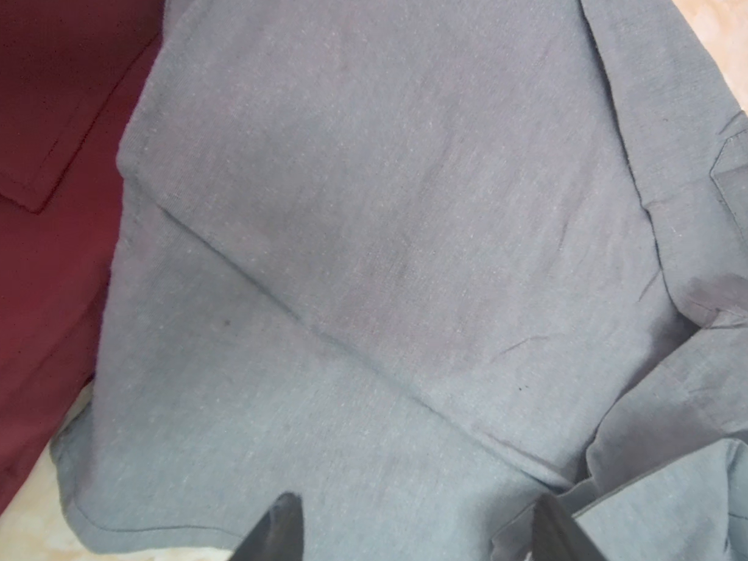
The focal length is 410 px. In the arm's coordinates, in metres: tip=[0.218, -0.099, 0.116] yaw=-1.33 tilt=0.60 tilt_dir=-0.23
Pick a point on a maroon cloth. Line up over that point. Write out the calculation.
Maroon cloth: pixel (5, 19)
Where the gripper would land: (343, 412)
Error right in the picture ≈ -0.114 m
Error up in the picture ≈ 0.132 m
Picture right, in the arm's axes = (cos(yaw), sin(yaw)) = (cos(-1.33), sin(-1.33)) = (0.238, -0.971)
Picture up, in the arm's axes = (-sin(yaw), cos(yaw)) = (0.971, 0.238)
Move = error right × picture right + error up × picture up = -0.114 × (0.238, -0.971) + 0.132 × (0.971, 0.238) = (0.101, 0.142) m
New position = tip + move = (0.218, -0.099) + (0.101, 0.142) = (0.319, 0.043) m
Distance to move = √(0.101² + 0.142²) = 0.174 m
Already lined up (within 0.02 m)? 0.174 ≥ 0.02, so no
